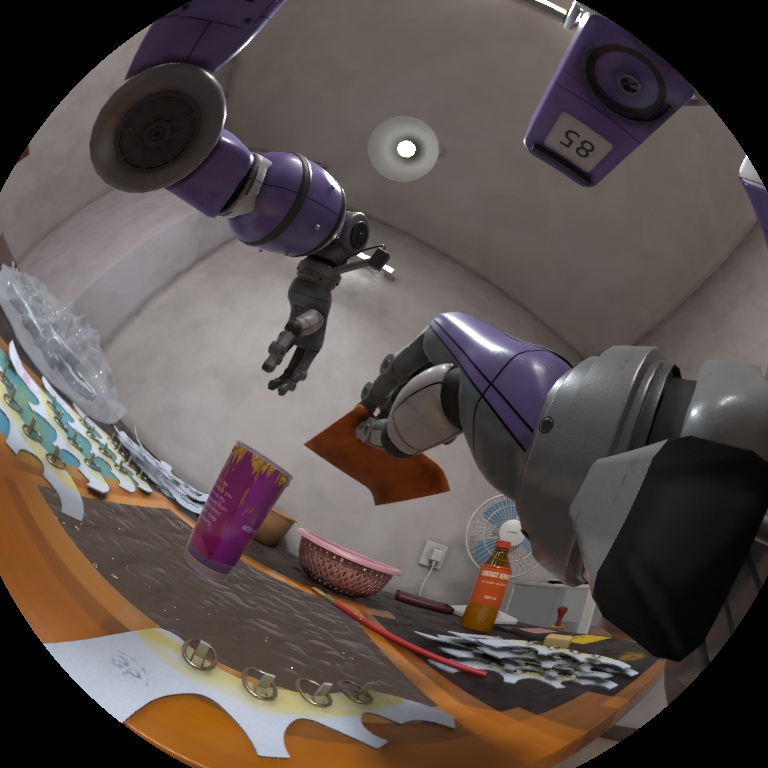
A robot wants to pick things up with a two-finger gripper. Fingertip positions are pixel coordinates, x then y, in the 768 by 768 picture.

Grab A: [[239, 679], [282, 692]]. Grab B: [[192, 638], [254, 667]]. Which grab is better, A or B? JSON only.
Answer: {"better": "A", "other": "misses"}

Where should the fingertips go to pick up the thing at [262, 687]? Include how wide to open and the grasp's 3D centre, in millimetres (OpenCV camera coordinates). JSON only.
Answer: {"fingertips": [[225, 673], [295, 695]], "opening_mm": 38, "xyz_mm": [-62, 153, 53]}

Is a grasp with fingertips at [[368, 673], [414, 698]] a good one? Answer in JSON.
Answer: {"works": false, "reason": "misses"}

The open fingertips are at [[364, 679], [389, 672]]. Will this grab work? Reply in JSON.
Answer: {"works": false, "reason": "misses"}

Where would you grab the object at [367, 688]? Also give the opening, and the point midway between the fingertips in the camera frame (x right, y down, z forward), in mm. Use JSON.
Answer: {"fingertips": [[340, 699], [378, 691]], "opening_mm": 37, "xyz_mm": [-14, 193, 74]}

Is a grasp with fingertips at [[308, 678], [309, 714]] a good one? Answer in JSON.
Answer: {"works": true}

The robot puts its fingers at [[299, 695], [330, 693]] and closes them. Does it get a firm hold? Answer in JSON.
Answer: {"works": true}

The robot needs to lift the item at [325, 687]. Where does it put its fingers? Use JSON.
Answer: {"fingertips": [[304, 675], [328, 722]]}

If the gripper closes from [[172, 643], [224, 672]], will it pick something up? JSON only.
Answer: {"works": true}

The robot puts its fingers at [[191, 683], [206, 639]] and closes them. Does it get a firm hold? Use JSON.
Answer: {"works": true}

